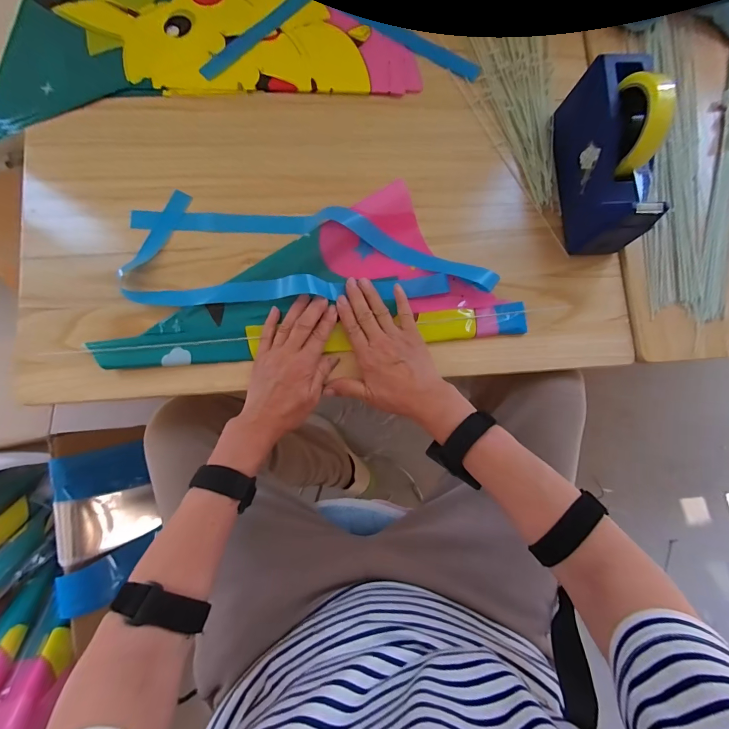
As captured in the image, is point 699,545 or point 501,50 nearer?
point 501,50

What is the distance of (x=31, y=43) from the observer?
1.482ft

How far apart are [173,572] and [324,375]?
0.23 meters

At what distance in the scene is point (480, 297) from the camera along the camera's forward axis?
0.46 metres

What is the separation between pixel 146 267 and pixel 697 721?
59.8cm

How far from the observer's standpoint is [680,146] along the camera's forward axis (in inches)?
19.33

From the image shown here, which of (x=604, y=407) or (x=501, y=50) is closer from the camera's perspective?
(x=501, y=50)

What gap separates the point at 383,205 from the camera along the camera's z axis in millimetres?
446

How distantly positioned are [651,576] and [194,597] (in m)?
0.36

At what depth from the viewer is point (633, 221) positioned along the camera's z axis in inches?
15.74

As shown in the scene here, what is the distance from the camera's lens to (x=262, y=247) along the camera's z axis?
0.47 m

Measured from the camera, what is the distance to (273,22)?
48.8 cm

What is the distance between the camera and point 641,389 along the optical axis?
3.338 feet

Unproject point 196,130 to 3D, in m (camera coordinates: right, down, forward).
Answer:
(-0.225, -0.313, 0.470)

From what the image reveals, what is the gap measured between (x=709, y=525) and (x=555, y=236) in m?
1.00

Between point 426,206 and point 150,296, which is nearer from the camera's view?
point 150,296

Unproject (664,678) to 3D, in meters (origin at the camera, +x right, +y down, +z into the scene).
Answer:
(0.165, 0.173, 0.194)

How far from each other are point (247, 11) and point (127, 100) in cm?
21.0

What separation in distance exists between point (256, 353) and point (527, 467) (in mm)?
318

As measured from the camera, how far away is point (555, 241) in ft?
1.56

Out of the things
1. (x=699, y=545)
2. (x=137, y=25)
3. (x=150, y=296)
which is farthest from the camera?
(x=699, y=545)

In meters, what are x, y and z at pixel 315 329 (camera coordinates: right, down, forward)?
(-0.059, -0.043, 0.424)

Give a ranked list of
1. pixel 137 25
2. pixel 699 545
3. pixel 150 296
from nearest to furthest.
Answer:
pixel 150 296, pixel 137 25, pixel 699 545
